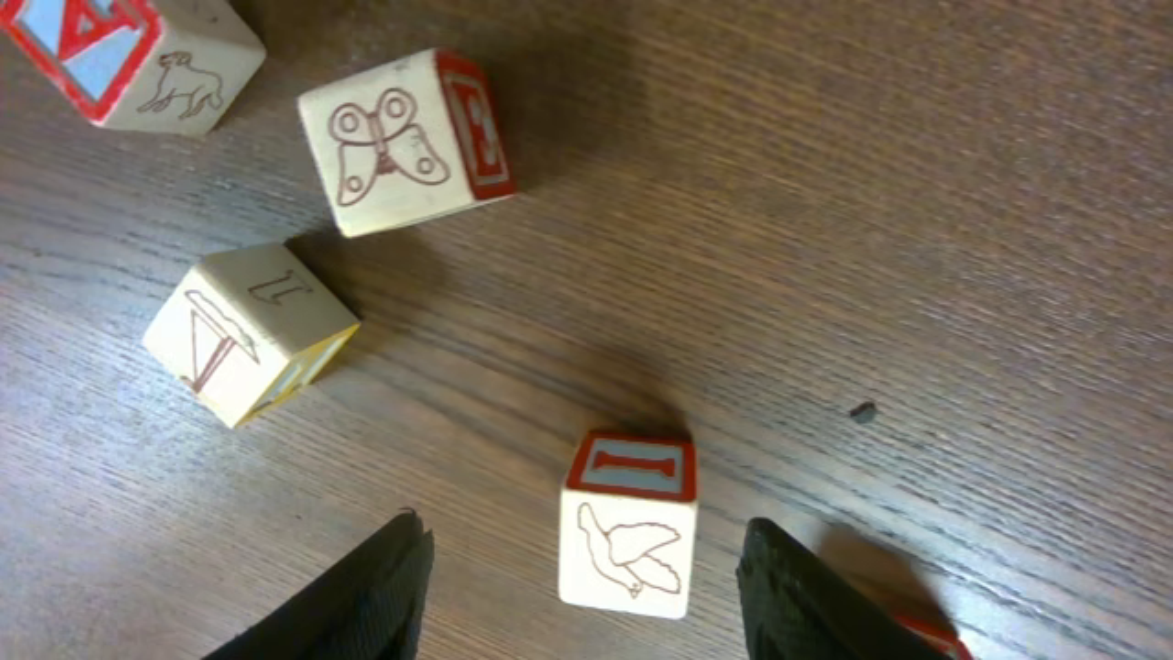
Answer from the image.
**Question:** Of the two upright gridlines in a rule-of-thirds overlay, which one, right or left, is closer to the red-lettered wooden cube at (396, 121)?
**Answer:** left

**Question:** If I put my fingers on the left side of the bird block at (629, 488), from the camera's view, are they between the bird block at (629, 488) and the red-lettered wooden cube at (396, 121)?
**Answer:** yes

